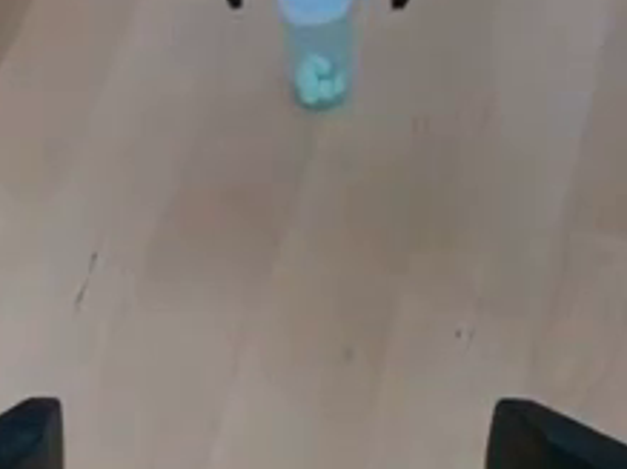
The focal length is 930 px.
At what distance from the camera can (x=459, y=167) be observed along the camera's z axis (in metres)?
0.36

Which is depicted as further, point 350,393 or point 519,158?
point 519,158

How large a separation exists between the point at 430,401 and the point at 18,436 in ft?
0.80

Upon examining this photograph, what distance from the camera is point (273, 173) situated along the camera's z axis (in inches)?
14.19

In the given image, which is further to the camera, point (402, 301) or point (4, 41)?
point (4, 41)

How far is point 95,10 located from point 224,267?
0.14m

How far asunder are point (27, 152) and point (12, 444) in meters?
0.30

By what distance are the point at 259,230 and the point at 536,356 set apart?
10.8 cm

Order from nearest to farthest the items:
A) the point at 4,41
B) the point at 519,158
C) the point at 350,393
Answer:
the point at 350,393 → the point at 519,158 → the point at 4,41

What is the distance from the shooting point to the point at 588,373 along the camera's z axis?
0.32 metres

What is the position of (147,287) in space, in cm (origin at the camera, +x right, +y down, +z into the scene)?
(-6.3, 2.0, 34.2)

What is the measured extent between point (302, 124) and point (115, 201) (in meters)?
0.08

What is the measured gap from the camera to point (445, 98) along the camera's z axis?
0.37m

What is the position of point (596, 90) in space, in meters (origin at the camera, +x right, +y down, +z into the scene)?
(0.105, -0.054, 0.370)

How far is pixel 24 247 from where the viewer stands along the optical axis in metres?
0.35

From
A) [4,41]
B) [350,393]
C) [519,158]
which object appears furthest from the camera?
[4,41]

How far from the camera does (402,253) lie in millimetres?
344

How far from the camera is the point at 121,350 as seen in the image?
33.2 cm

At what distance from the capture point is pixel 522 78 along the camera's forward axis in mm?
374

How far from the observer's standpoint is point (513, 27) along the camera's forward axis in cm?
38.4

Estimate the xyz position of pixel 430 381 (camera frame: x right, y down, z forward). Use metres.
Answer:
(0.039, 0.051, 0.323)

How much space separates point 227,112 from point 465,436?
0.509 feet
